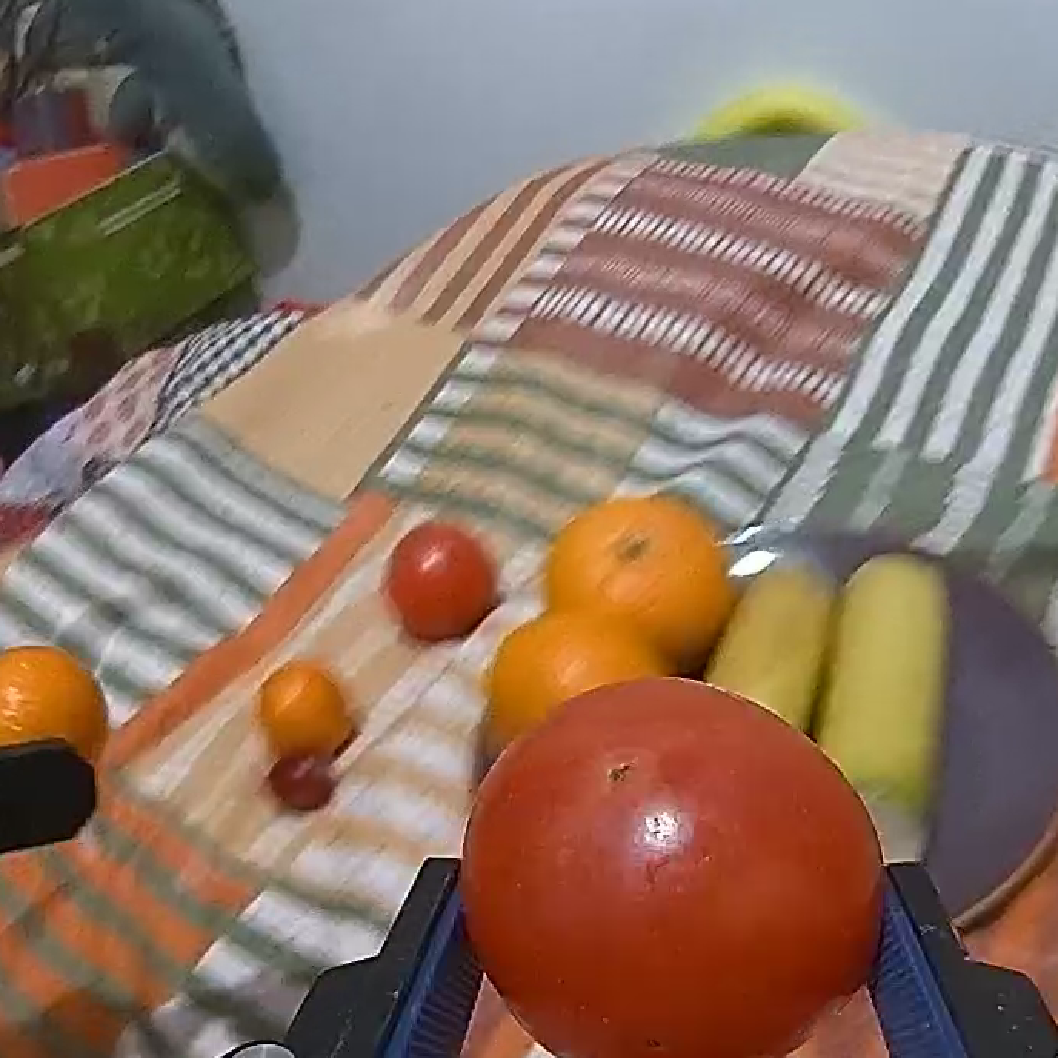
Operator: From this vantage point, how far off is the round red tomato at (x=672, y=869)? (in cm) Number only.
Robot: 9.2
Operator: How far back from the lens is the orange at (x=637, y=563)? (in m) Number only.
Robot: 0.308
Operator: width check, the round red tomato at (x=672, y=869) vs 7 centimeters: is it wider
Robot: no
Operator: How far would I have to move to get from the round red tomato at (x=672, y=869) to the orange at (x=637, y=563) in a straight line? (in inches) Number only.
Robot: 8.8
